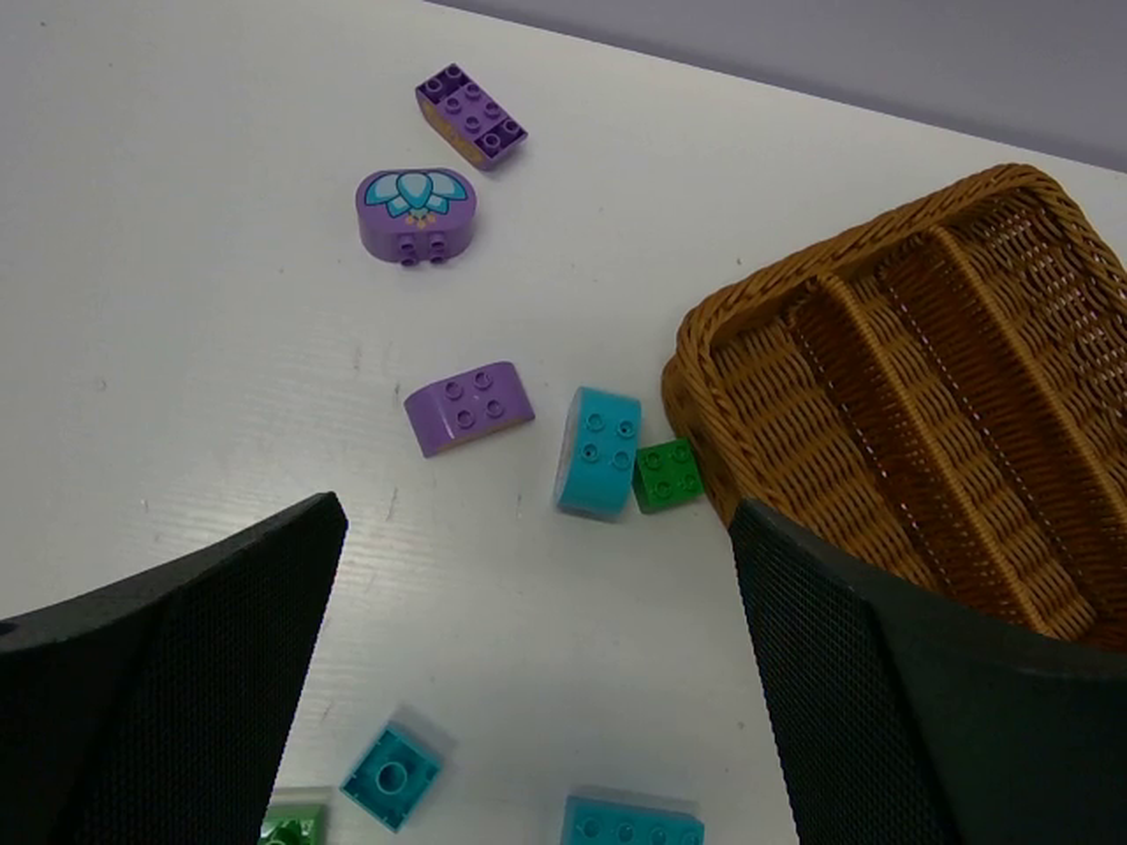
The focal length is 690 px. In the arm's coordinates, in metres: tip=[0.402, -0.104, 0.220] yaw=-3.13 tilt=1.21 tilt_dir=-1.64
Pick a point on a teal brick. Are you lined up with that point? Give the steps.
Teal brick: pixel (599, 449)
Going straight down, the gripper lands at: (467, 590)
Offset right in the image ≈ 0.057 m
Offset up in the image ≈ 0.064 m
Image right, in the arm's axes = (cos(yaw), sin(yaw)) = (cos(-3.13), sin(-3.13)) = (-1.000, -0.012)
Image up, in the arm's axes = (-sin(yaw), cos(yaw)) = (0.012, -1.000)
Move = offset right · image right + offset up · image up = 0.057 · (-1.000, -0.012) + 0.064 · (0.012, -1.000) = (-0.056, -0.065) m
Target = tip + move = (0.402, -0.104) + (-0.056, -0.065) = (0.346, -0.169) m
Length of the move = √((-0.056)² + (-0.065)²) = 0.086 m
Lined up (within 0.02 m)? 0.086 ≥ 0.02, so no
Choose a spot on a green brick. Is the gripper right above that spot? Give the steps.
Green brick: pixel (670, 474)
Going straight down, the gripper lands at: (467, 590)
Offset right in the image ≈ 0.101 m
Offset up in the image ≈ 0.060 m
Image right, in the arm's axes = (cos(yaw), sin(yaw)) = (cos(-3.13), sin(-3.13)) = (-1.000, -0.012)
Image up, in the arm's axes = (-sin(yaw), cos(yaw)) = (0.012, -1.000)
Move = offset right · image right + offset up · image up = 0.101 · (-1.000, -0.012) + 0.060 · (0.012, -1.000) = (-0.100, -0.061) m
Target = tip + move = (0.402, -0.104) + (-0.100, -0.061) = (0.302, -0.165) m
Length of the move = √((-0.100)² + (-0.061)²) = 0.117 m
Lined up (within 0.02 m)? 0.117 ≥ 0.02, so no
